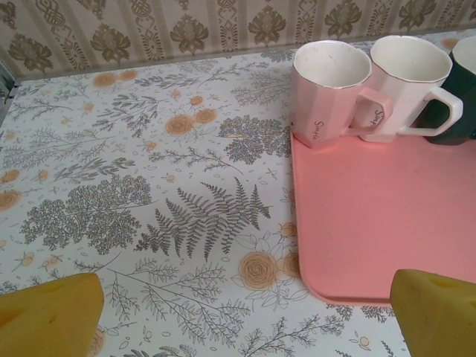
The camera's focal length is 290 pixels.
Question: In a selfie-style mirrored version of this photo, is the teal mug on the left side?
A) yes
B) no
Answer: A

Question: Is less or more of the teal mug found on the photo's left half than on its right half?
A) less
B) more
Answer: A

